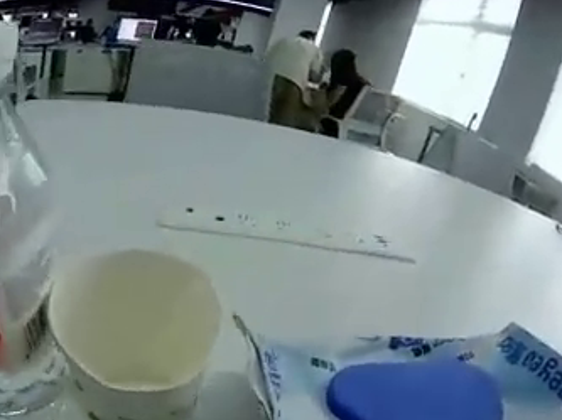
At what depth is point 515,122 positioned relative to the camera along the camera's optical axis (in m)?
2.400

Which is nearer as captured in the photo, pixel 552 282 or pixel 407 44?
pixel 552 282

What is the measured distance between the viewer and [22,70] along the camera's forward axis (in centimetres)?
199.0

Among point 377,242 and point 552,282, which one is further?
point 552,282

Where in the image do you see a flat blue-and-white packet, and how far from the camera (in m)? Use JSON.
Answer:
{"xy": [537, 385], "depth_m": 0.159}

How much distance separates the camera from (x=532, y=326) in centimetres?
34.7

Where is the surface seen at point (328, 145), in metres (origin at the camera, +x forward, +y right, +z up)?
(0.848, 0.113, 0.157)

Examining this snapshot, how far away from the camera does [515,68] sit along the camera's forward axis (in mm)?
2398

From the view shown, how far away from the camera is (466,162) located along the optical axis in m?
1.306

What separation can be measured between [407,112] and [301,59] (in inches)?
61.89

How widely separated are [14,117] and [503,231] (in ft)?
2.725

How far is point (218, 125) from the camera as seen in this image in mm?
762

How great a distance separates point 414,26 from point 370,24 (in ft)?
3.769

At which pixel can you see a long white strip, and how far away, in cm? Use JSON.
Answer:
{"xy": [289, 230], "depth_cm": 38.4}

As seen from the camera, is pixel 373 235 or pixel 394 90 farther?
pixel 394 90

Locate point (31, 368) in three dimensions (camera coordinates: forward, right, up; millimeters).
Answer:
(98, -94, -53)

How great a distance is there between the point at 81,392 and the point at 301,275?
22.8 cm

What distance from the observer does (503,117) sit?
99.22 inches

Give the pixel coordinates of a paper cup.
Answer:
[135,353]

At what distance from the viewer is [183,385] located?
0.096 m
